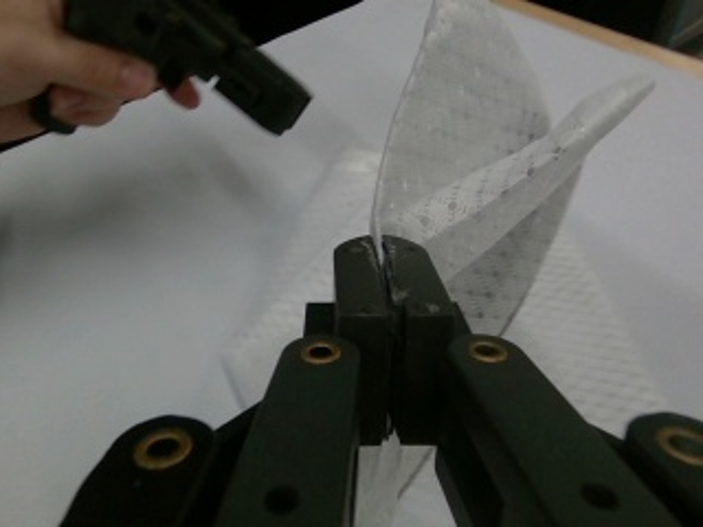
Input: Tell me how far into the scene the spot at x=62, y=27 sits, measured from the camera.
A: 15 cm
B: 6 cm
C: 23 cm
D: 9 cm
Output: C: 23 cm
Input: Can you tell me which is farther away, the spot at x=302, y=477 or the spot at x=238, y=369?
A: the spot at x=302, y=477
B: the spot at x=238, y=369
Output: B: the spot at x=238, y=369
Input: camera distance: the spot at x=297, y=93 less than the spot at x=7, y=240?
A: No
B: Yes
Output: B: Yes
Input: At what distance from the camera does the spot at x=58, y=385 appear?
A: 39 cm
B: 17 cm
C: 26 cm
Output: C: 26 cm
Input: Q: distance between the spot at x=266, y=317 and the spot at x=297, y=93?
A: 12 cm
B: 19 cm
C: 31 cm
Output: A: 12 cm
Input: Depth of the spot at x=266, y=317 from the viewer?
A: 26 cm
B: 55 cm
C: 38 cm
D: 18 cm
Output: A: 26 cm
